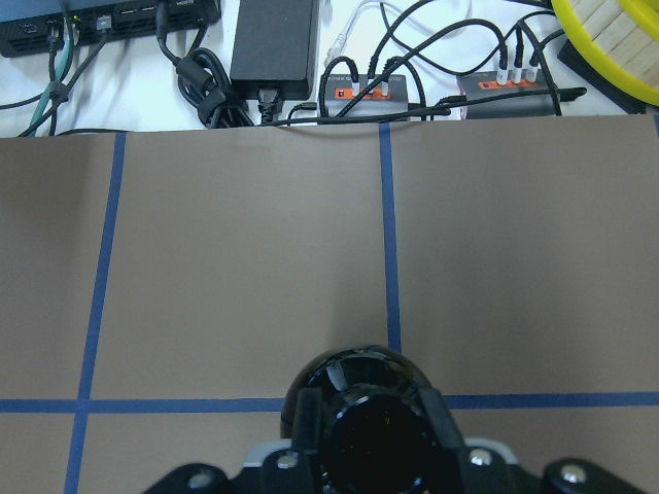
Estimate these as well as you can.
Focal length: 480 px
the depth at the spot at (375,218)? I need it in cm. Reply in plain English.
The estimated depth of the spot at (375,218) from the camera is 40.1cm.

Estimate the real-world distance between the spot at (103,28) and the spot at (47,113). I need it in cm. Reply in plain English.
Measured point to point, the spot at (103,28) and the spot at (47,113) are 11.4cm apart.

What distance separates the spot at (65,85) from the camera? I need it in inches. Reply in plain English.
From the lens, the spot at (65,85) is about 19.7in away.

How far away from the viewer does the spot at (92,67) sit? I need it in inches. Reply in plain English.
In this image, the depth of the spot at (92,67) is roughly 21.5in.

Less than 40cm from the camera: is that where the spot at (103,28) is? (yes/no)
no

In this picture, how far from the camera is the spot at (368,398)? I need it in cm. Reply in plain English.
The spot at (368,398) is at a depth of 13.1cm.

